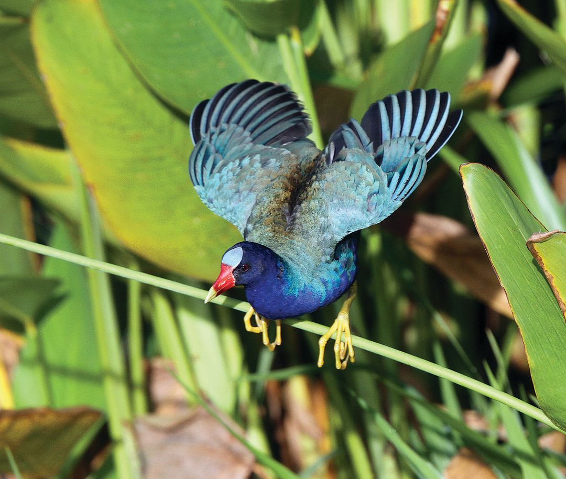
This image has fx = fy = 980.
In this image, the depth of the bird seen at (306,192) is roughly 95.7 centimeters.
